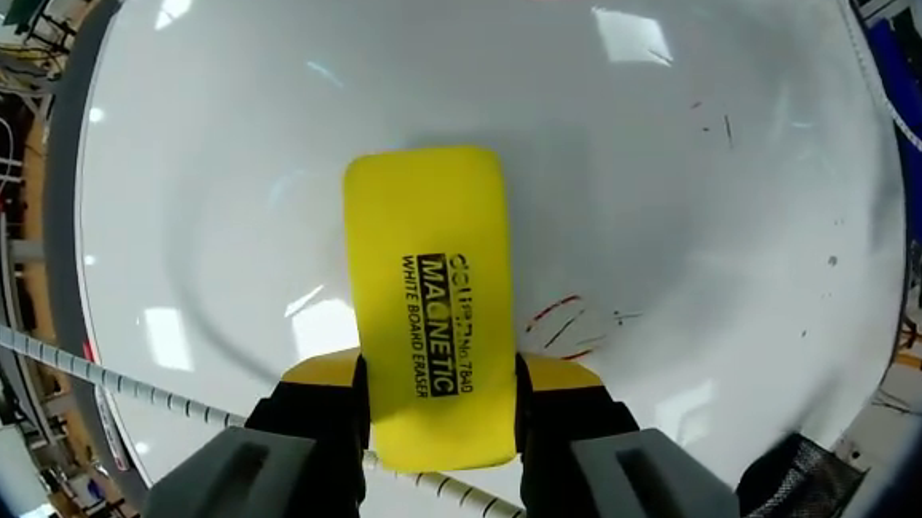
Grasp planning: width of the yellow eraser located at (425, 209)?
Looks like 45 mm.
